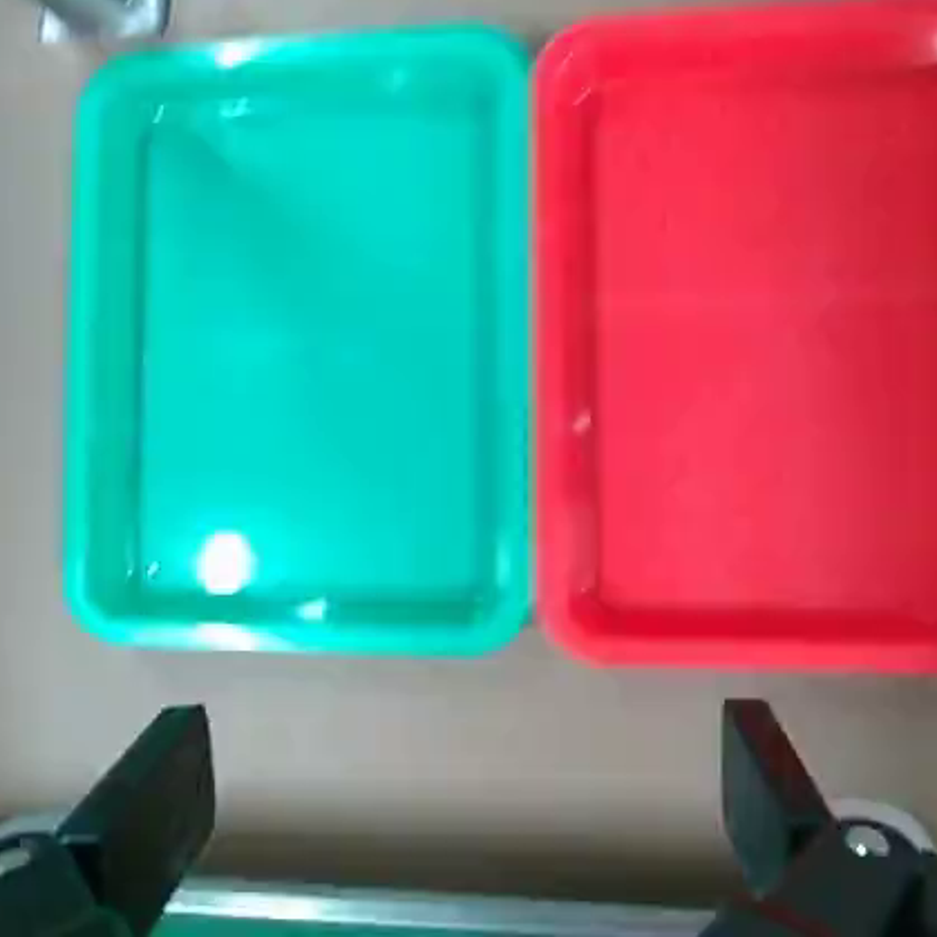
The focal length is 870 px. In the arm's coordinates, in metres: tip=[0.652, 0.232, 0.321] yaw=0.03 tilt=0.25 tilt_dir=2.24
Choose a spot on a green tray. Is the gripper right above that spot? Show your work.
Green tray: at (298, 356)
Spot straight below the gripper: (596, 556)
Offset right in the image ≈ -0.169 m
Offset up in the image ≈ 0.112 m
Image right, in the arm's axes = (cos(yaw), sin(yaw)) = (cos(0.03), sin(0.03)) = (1.000, 0.030)
Image up, in the arm's axes = (-sin(yaw), cos(yaw)) = (-0.030, 1.000)
Move = offset right × image right + offset up × image up = -0.169 × (1.000, 0.030) + 0.112 × (-0.030, 1.000) = (-0.172, 0.107) m
Goal = tip + move = (0.652, 0.232) + (-0.172, 0.107) = (0.480, 0.339) m
Length of the move = √((-0.172)² + 0.107²) = 0.203 m
Lined up (within 0.02 m)? 0.203 ≥ 0.02, so no
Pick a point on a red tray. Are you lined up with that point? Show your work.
Red tray: at (815, 361)
Spot straight below the gripper: (596, 556)
Offset right in the image ≈ 0.114 m
Offset up in the image ≈ 0.102 m
Image right, in the arm's axes = (cos(yaw), sin(yaw)) = (cos(0.03), sin(0.03)) = (1.000, 0.030)
Image up, in the arm's axes = (-sin(yaw), cos(yaw)) = (-0.030, 1.000)
Move = offset right × image right + offset up × image up = 0.114 × (1.000, 0.030) + 0.102 × (-0.030, 1.000) = (0.111, 0.105) m
Goal = tip + move = (0.652, 0.232) + (0.111, 0.105) = (0.763, 0.337) m
Length of the move = √(0.111² + 0.105²) = 0.153 m
Lined up (within 0.02 m)? 0.153 ≥ 0.02, so no
